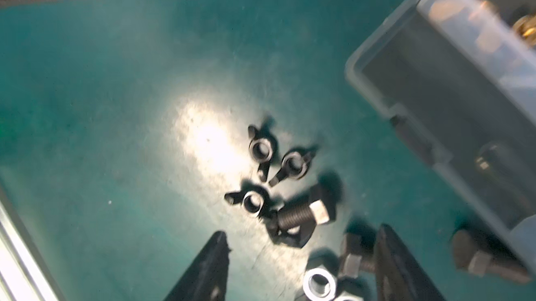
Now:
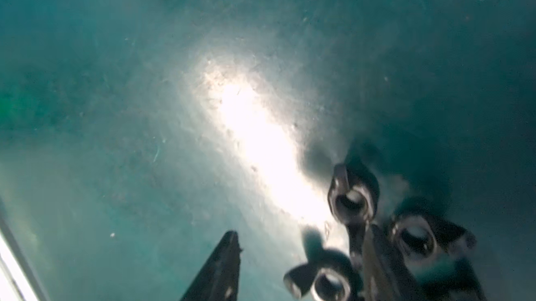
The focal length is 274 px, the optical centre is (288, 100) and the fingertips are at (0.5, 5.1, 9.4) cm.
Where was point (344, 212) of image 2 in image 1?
[257, 156]
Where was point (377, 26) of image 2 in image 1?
[270, 54]
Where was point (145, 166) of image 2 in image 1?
[137, 148]
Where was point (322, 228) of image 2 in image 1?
[248, 171]
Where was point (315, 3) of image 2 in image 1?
[238, 43]
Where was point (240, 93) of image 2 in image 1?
[198, 96]
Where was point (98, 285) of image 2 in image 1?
[96, 245]
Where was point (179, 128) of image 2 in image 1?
[160, 120]
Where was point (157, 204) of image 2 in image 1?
[144, 173]
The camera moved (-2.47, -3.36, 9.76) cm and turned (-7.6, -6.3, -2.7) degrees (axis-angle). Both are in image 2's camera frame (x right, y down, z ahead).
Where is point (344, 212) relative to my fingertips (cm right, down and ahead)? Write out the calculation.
In image 1: (257, 156)
Lens distortion: small
Corrected for the turn = (257, 156) rotated by (7.6, 6.3, 2.7) degrees = (286, 118)
Parallax in y = 118 - 212 = -94 px
Pixels from centre = 118 - 100 = 18 px
Depth = (focal length × move down - pixels from centre × move ahead) / parallax = (274 × (-3.36) - 18 × 9.76) / (-94) = (-920.64 - 175.68) / (-94) = -1096.32 / (-94) = 11.7 cm
Right of the camera ≈ 2.4 cm
Down from the camera ≈ 4.5 cm
From the fingertips = (right, down, depth) - fingertips = (2.4, 4.5, 11.7) - (0.5, 5.1, 9.4) = (1.9, -0.6, 2.3) cm
Is that point where the fingertips would close? no
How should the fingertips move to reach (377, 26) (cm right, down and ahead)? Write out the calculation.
In image 1: (270, 54)
Lens distortion: small
Corrected for the turn = (270, 54) rotated by (7.6, 6.3, 2.7) degrees = (303, 15)
Parallax in x = 303 - 377 = -74 px
Pixels from centre = 303 - 288 = 15 px
Depth = (focal length × move right - pixels from centre × move ahead) / parallax = (274 × (-2.47) - 15 × 9.76) / (-74) = (-676.78 - 146.4) / (-74) = -823.18 / (-74) = 11.1 cm
Right of the camera ≈ 3.6 cm
Down from the camera ≈ -2.8 cm
From the fingertips = (right, down, depth) - fingertips = (3.6, -2.8, 11.1) - (0.5, 5.1, 9.4) = (3.1, -7.9, 1.7) cm
Is that point where the fingertips would close? no
